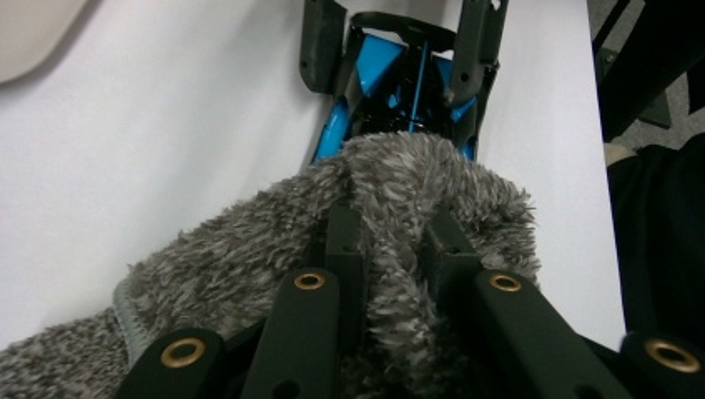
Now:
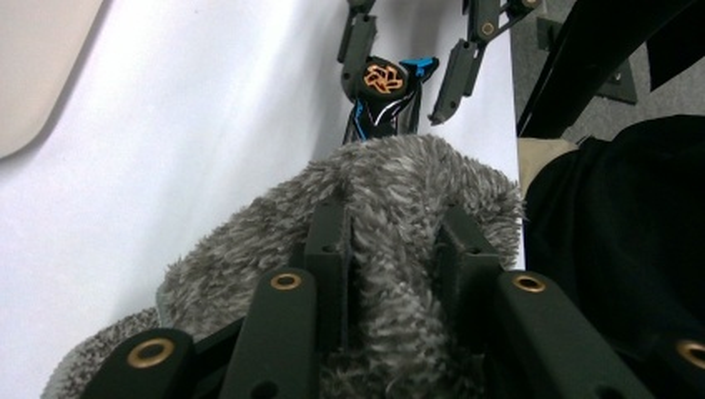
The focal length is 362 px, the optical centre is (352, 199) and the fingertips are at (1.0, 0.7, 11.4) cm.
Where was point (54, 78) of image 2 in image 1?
[60, 7]
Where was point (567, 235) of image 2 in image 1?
[639, 244]
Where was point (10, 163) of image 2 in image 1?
[13, 89]
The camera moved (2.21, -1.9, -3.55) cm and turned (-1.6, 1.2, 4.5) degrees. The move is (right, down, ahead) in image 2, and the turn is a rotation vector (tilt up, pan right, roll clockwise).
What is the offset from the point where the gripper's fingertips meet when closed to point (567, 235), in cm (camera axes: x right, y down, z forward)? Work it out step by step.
Match in image 1: (639, 244)
Lens distortion: small
Corrected for the turn = (639, 244) rotated by (1.6, -1.2, -4.5) degrees = (628, 211)
Shift in x = 628 - 567 = 61 px
Pixels from centre = 628 - 352 = 276 px
Depth = (focal length * move right - pixels from centre * move ahead) / shift = (362 * 2.21 - 276 * (-3.55)) / 61 = (800.02 - (-979.8)) / 61 = 1779.82 / 61 = 29.2 cm
Right of the camera ≈ 17.5 cm
Down from the camera ≈ 2.9 cm
Offset = (right, down, depth) - fingertips = (17.5, 2.9, 29.2) - (1.0, 0.7, 11.4) = (16.5, 2.2, 17.8) cm
Is that point where the fingertips would close? no
